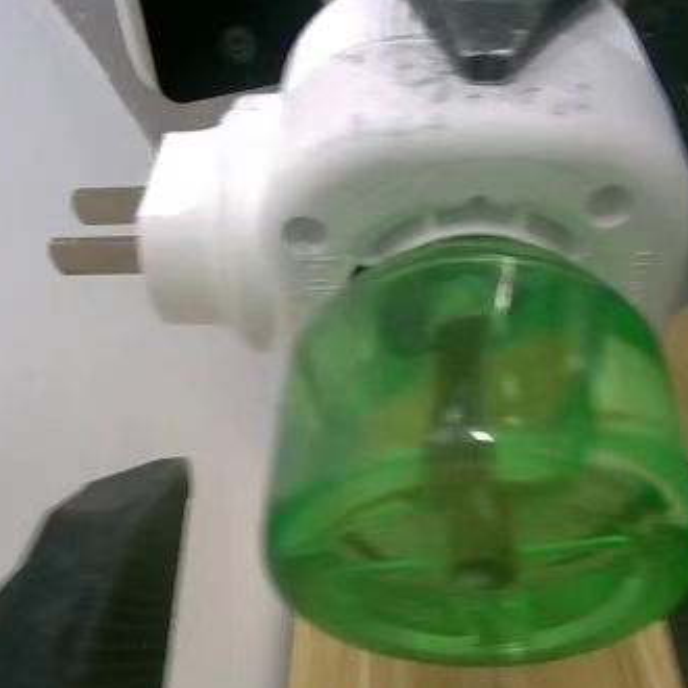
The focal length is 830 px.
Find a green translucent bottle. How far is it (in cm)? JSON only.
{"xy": [482, 503], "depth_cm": 7.8}
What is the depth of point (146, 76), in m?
0.186
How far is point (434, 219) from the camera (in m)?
0.092
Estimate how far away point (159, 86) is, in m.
0.187
